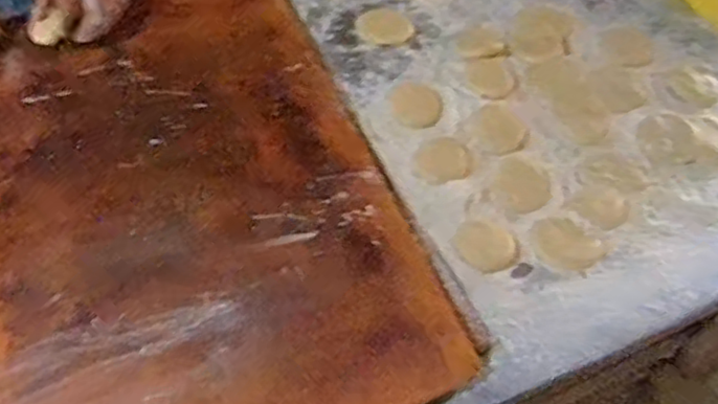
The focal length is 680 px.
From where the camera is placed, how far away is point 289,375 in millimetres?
596

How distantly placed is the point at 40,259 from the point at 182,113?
0.215 m

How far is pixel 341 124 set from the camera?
74.7cm

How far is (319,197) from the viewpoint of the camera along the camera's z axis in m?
0.688

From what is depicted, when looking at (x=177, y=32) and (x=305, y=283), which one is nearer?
(x=305, y=283)

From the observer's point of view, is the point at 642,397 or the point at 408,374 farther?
the point at 642,397

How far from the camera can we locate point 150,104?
74.8 centimetres

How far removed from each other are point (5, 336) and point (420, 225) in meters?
0.404

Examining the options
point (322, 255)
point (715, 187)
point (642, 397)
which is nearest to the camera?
point (322, 255)

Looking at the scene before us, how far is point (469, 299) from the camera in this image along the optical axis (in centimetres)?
65.7

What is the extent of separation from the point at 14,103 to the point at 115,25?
0.144 metres

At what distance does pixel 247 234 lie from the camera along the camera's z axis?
667 mm

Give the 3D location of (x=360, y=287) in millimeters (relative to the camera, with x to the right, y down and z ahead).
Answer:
(1, 81, 645)

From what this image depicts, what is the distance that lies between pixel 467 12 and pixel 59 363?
2.036ft

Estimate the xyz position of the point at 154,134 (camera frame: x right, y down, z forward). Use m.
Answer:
(-0.221, -0.073, 0.724)

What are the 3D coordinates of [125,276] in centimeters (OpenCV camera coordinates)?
(-22.3, 7.1, 63.8)

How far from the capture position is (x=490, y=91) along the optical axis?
781 millimetres

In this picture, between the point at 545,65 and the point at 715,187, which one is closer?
the point at 715,187

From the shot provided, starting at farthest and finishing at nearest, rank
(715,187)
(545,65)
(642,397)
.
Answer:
(642,397)
(545,65)
(715,187)

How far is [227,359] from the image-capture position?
598 mm

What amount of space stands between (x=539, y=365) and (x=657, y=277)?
0.151m

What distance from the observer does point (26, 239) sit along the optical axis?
65.2 cm

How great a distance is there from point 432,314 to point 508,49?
1.166ft
